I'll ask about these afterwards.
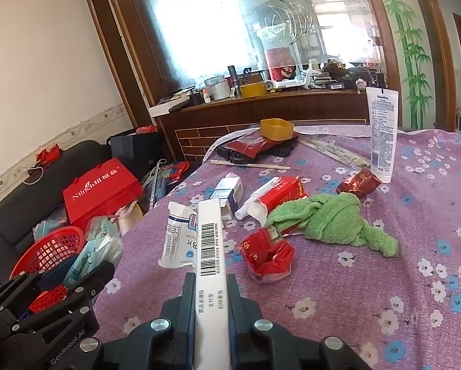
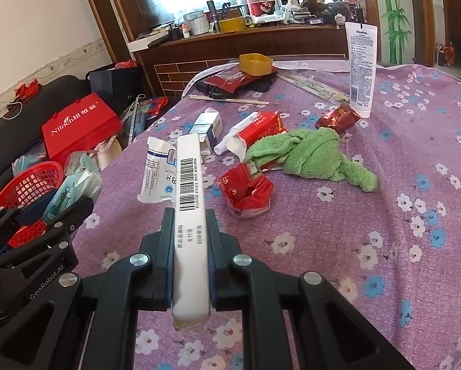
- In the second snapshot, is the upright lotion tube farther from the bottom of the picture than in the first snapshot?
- Yes.
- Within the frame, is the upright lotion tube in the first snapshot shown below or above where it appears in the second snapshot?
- Below.
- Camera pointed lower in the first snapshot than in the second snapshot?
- No.
